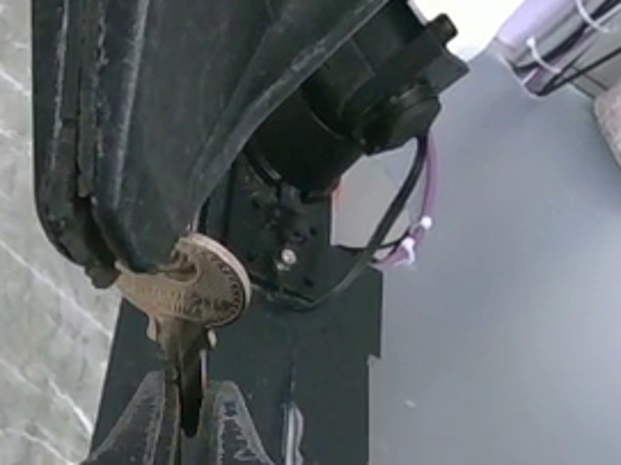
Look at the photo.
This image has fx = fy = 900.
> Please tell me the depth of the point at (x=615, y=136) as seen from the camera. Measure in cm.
approx. 85.4 cm
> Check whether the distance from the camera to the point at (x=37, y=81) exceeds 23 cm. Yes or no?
no
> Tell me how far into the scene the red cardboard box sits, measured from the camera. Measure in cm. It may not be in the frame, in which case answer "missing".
missing
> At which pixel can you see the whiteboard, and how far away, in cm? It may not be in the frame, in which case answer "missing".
missing
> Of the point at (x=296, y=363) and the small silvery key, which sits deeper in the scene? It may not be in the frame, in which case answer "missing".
the point at (x=296, y=363)
